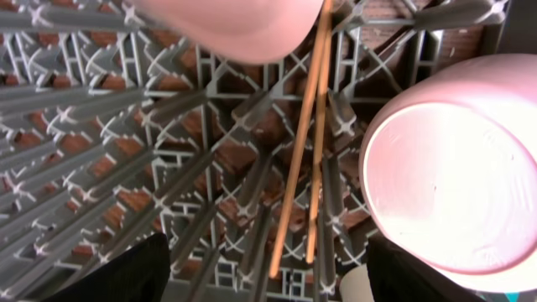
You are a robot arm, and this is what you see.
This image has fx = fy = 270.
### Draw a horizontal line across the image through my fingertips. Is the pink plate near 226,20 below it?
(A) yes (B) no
(B) no

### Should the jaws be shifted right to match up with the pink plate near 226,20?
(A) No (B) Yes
(A) No

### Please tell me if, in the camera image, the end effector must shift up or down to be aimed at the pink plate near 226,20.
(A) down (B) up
(B) up

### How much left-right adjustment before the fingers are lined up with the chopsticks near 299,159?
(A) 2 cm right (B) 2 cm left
(A) 2 cm right

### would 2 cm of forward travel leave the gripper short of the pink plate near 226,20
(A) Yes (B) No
(A) Yes

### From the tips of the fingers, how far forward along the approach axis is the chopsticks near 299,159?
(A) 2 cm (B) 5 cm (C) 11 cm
(C) 11 cm

